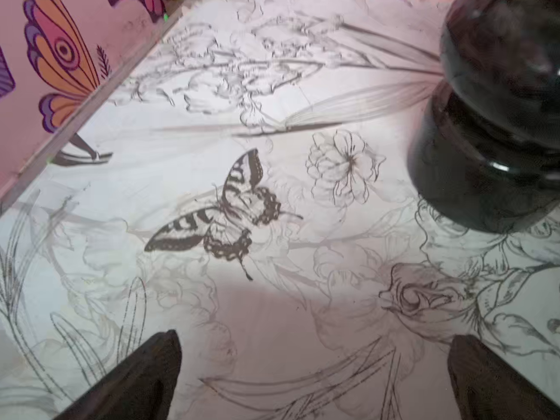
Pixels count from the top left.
The surface at (386, 56) and the surface at (251, 29) are 14.0 cm apart.
From the look of it, the surface at (416, 324) is 14.5 cm from the camera.
Taking depth into account, the surface at (240, 233) and the surface at (423, 337) are 11.2 cm apart.
The distance between the camera and the surface at (386, 56) comes out to 25.5 cm.
The surface at (423, 337) sits 14.1 cm from the camera.
